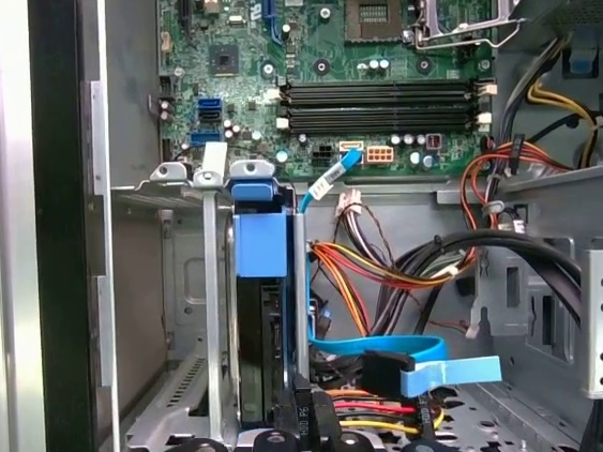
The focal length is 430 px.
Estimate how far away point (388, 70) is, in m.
0.310
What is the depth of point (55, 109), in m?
0.159
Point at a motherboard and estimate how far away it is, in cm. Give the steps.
Position in the image: (298, 74)
Endpoints: (160, 82), (481, 82)
Span in pixels = 481 - 160 = 321 px
Actual span ≈ 22.9 cm
Distance from the camera = focal length × actual span / span in pixels = 430 × 22.9 / 321 = 30.7 cm
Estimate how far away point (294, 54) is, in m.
0.311
